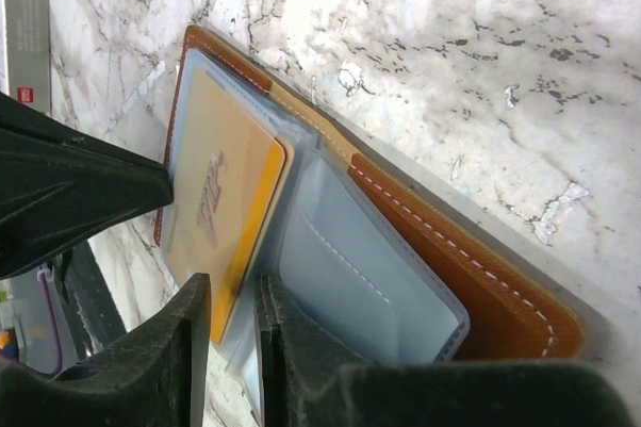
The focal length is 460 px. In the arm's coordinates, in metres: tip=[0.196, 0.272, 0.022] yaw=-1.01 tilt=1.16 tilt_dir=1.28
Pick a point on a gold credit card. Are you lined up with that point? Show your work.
Gold credit card: at (231, 157)
Where the gripper would land if it went straight down: (235, 281)
Error right in the picture ≈ 0.000 m
Error up in the picture ≈ 0.040 m
Picture right, in the arm's axes = (cos(yaw), sin(yaw)) = (cos(-1.01), sin(-1.01)) = (0.532, -0.847)
Picture up, in the arm's axes = (-sin(yaw), cos(yaw)) = (0.847, 0.532)
Move = error right × picture right + error up × picture up = 0.000 × (0.532, -0.847) + 0.040 × (0.847, 0.532) = (0.034, 0.021) m
Target = tip + move = (0.196, 0.272) + (0.034, 0.021) = (0.230, 0.293) m
Length of the move = √(0.034² + 0.021²) = 0.040 m
Lined up (within 0.02 m)? 0.040 ≥ 0.02, so no
